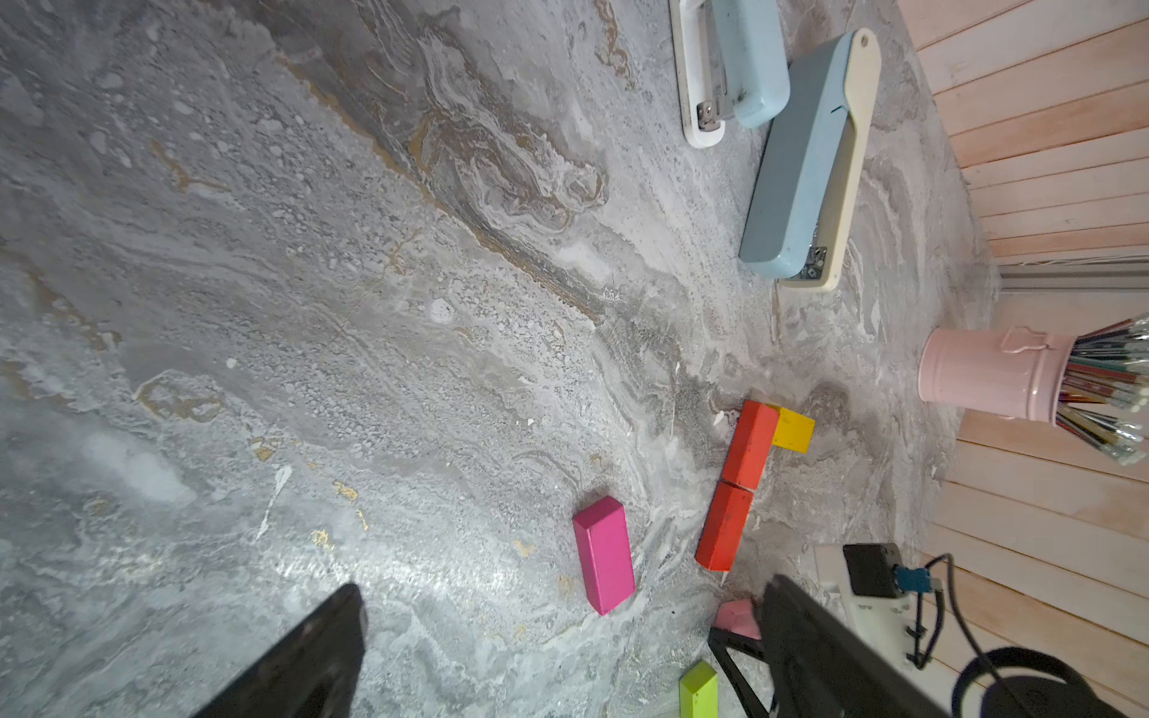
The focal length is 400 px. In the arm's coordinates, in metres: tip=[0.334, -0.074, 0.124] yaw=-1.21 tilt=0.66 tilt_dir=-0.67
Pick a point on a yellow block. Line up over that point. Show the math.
Yellow block: at (795, 428)
Where the gripper would land: (434, 454)
Error right in the picture ≈ 0.278 m
Error up in the picture ≈ -0.030 m (measured parallel to the ground, though from here the point appears above the landing spot)
Picture right, in the arm's axes = (cos(yaw), sin(yaw)) = (cos(-1.21), sin(-1.21)) = (0.353, -0.936)
Picture up, in the arm's axes = (-sin(yaw), cos(yaw)) = (0.936, 0.353)
Move = error right × picture right + error up × picture up = 0.278 × (0.353, -0.936) + (-0.030) × (0.936, 0.353) = (0.070, -0.271) m
Goal = tip + move = (0.334, -0.074) + (0.070, -0.271) = (0.404, -0.345) m
Length of the move = √(0.070² + (-0.271)²) = 0.280 m
Already lined up (within 0.02 m)? 0.280 ≥ 0.02, so no
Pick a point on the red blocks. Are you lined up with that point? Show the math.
Red blocks: at (748, 444)
Where the gripper would land: (434, 454)
Error right in the picture ≈ 0.219 m
Error up in the picture ≈ -0.032 m (measured parallel to the ground, though from here the point appears above the landing spot)
Picture right, in the arm's axes = (cos(yaw), sin(yaw)) = (cos(-1.21), sin(-1.21)) = (0.353, -0.936)
Picture up, in the arm's axes = (-sin(yaw), cos(yaw)) = (0.936, 0.353)
Move = error right × picture right + error up × picture up = 0.219 × (0.353, -0.936) + (-0.032) × (0.936, 0.353) = (0.047, -0.216) m
Goal = tip + move = (0.334, -0.074) + (0.047, -0.216) = (0.381, -0.290) m
Length of the move = √(0.047² + (-0.216)²) = 0.221 m
Lined up (within 0.02 m)? 0.221 ≥ 0.02, so no
